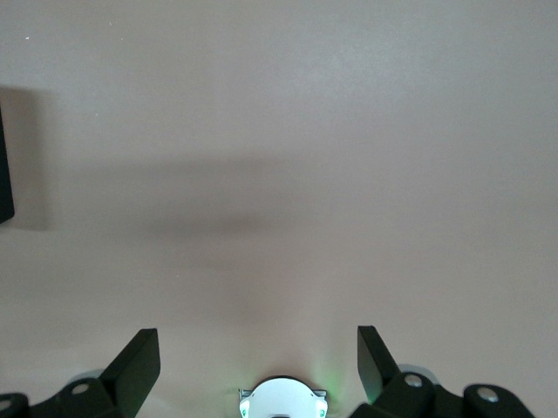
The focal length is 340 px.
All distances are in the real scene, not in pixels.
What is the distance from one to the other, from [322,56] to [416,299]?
468 mm

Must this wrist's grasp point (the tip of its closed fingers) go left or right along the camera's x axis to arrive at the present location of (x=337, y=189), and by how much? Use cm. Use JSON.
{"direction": "right", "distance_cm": 10.9}

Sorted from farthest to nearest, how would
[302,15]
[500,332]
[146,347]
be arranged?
[500,332]
[302,15]
[146,347]

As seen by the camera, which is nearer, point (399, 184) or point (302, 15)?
point (302, 15)

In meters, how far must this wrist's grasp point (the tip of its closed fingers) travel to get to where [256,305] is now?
0.509

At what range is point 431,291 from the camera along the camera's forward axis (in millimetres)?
633

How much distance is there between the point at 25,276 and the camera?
658 millimetres

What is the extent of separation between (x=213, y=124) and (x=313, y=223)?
24.3 centimetres

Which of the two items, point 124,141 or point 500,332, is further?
point 500,332

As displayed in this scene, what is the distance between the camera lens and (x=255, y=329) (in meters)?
0.672

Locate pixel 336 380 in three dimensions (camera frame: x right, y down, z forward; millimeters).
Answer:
(114, 355, 700)

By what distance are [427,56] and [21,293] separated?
34.07 inches

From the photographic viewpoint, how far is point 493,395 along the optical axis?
0.305ft

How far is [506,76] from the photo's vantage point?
0.523m

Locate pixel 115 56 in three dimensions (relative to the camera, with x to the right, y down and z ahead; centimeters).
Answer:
(-26.7, -24.9, 53.8)

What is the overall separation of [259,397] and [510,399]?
0.698 meters

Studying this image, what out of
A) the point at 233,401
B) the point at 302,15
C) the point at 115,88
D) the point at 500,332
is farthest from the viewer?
the point at 233,401

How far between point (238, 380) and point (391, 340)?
32.9cm

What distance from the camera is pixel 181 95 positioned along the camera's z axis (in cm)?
55.1

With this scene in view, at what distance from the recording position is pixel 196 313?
66.7 cm

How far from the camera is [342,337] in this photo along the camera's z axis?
26.38 inches

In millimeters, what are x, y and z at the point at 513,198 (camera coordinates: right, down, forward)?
(402, -21, 577)

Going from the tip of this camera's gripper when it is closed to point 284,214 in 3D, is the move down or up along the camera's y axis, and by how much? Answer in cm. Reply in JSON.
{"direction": "up", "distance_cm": 5.2}

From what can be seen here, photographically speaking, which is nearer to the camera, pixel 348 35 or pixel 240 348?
pixel 348 35

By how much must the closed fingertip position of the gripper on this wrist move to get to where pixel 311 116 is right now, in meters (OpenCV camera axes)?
(0.061, -0.214, 0.389)

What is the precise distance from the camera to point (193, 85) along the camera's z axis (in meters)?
0.547

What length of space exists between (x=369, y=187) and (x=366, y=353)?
18.52 inches
